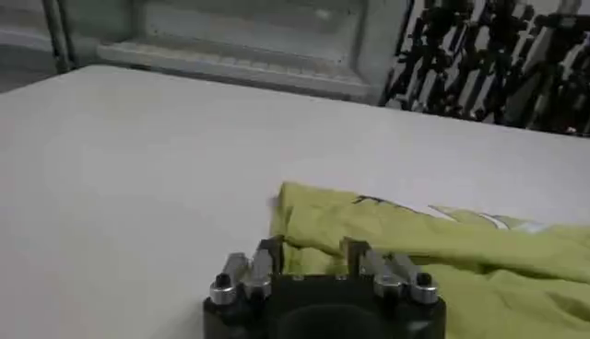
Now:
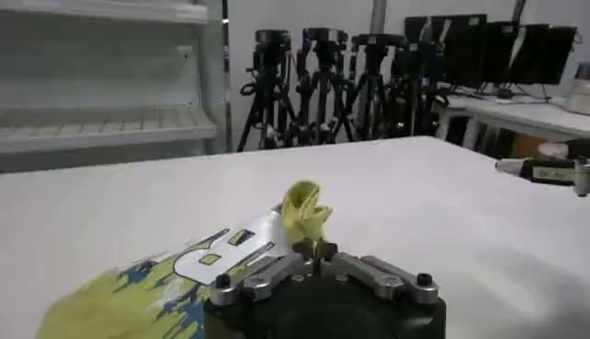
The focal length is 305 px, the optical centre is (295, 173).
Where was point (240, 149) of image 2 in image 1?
hidden
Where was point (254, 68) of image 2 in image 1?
[414, 36]
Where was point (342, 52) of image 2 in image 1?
[519, 33]
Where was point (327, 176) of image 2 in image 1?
[518, 157]
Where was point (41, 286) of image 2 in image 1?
[295, 175]
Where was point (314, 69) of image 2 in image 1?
[481, 47]
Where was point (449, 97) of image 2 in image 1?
out of view
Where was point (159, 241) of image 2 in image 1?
[375, 169]
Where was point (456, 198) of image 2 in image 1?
out of view
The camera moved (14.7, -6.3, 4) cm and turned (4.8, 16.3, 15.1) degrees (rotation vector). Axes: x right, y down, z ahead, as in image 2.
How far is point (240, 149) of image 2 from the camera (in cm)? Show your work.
Same point in image 1: hidden, so can't triangulate
Estimated depth ~ 147.0 cm
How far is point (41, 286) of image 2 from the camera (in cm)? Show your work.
Same point in image 1: (295, 175)
Lens distortion: small
With the camera's turn undone = (295, 175) rotated by (-4.8, -16.3, -15.1) degrees = (211, 213)
Shift in x = 211 - 41 = 170 px
Pixels from centre = 211 - 295 = -84 px
Depth = (focal length * move right - pixels from centre * move ahead) / shift = (305 * 14.7 - (-84) * 4) / 170 = (4483.5 - (-336)) / 170 = 4819.5 / 170 = 28.4 cm
